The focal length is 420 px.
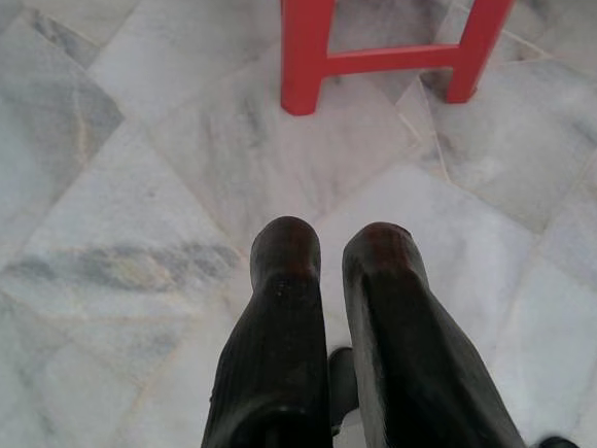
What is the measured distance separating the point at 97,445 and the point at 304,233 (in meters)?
0.693

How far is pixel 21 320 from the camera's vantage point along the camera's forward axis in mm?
676

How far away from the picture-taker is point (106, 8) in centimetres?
83.1

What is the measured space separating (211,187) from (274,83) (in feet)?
0.734

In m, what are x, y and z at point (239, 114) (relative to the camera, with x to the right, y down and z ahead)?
(-0.105, -0.194, 0.747)

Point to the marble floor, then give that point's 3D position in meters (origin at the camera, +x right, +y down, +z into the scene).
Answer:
(124,190), at (-0.299, -0.058, 0.721)

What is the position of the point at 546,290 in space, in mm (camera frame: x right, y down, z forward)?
(396, 107, 660)

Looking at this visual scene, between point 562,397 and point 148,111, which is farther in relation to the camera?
point 148,111

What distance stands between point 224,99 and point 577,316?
69.0 centimetres

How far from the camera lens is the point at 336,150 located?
72.4 cm

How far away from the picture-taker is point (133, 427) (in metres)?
0.631

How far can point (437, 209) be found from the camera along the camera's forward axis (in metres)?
0.696

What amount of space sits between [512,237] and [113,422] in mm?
695

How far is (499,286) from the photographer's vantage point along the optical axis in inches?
26.11

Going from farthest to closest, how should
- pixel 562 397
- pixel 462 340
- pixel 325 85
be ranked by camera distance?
pixel 325 85 → pixel 562 397 → pixel 462 340

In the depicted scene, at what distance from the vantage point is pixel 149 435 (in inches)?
24.71

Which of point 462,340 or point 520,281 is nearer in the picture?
point 462,340

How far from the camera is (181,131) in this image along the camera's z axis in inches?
29.27
